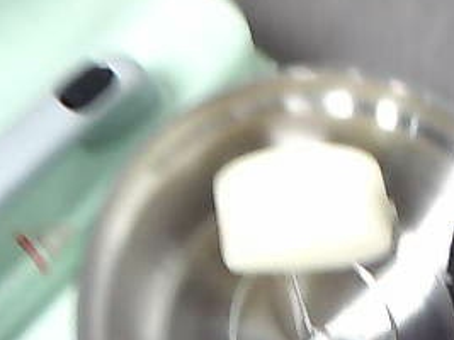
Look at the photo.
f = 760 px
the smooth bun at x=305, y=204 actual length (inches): 2.4
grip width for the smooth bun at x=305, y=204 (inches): 1.7
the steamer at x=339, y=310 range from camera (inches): 11.0
